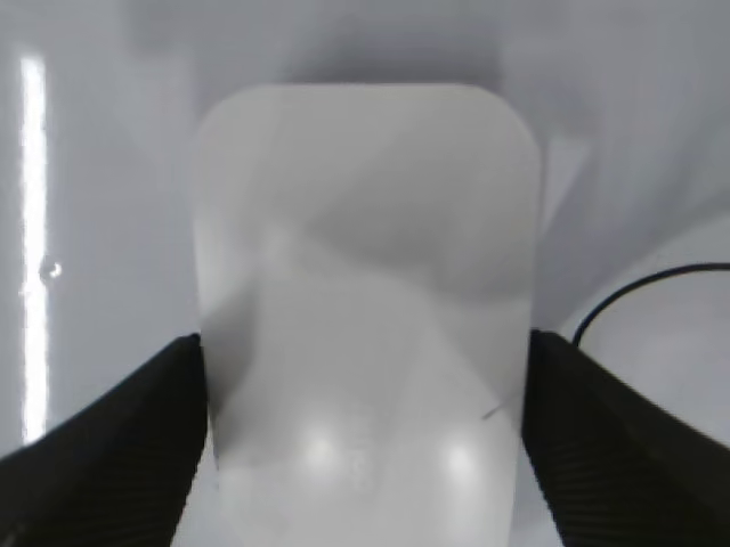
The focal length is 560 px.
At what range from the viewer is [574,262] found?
12.7cm

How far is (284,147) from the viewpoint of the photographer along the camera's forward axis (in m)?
0.100

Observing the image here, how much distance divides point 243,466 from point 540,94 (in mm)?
97

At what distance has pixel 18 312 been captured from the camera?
0.142 metres

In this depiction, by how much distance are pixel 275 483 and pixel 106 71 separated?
0.093m

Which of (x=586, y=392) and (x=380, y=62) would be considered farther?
(x=380, y=62)

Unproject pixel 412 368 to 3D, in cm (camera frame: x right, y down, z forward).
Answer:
(0.9, 2.2, 10.8)

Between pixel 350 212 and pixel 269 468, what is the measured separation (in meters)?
0.056

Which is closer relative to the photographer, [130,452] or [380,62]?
[130,452]

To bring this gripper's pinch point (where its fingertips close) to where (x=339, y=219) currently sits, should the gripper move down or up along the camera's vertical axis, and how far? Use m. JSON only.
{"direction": "up", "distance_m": 0.032}

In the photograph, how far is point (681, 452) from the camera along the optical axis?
0.074 meters

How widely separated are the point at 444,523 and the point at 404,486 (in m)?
0.012

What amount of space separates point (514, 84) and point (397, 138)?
0.106 ft

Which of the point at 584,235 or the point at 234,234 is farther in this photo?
the point at 584,235

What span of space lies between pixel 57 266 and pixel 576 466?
0.122 metres

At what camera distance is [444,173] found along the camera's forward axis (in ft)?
0.327

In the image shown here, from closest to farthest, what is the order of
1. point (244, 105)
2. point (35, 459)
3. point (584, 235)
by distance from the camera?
point (35, 459), point (244, 105), point (584, 235)

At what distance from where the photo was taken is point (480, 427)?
0.111 meters

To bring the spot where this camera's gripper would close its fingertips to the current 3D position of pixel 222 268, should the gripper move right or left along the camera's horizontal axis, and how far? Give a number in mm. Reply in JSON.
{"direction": "left", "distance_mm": 26}

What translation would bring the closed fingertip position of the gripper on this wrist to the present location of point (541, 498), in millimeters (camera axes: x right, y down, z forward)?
(48, 41, 31)

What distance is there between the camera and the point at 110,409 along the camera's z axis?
0.289ft

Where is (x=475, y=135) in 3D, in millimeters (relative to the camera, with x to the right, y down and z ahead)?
(19, -21, 99)

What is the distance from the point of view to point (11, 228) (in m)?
0.134

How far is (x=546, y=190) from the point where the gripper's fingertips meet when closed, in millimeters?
56

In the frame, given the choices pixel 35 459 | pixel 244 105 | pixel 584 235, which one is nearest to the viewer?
pixel 35 459

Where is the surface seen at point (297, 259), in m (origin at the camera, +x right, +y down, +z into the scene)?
(-0.013, 0.001, 0.104)

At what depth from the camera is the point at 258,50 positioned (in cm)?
11.5
